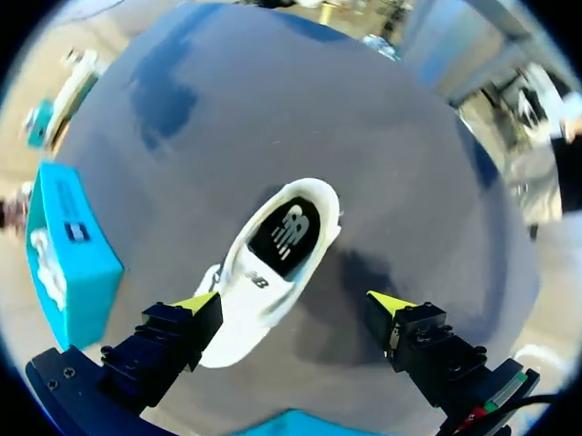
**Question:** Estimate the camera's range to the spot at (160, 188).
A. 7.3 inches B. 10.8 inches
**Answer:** B.

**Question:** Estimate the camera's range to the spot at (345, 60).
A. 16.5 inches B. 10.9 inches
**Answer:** B.

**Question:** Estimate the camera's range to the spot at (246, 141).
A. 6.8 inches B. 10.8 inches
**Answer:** B.

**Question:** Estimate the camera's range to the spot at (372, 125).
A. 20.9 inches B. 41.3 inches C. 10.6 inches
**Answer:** C.

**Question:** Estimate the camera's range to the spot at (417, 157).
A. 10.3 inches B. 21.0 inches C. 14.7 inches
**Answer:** A.

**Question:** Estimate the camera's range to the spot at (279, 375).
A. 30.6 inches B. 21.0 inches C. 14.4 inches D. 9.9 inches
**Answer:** D.

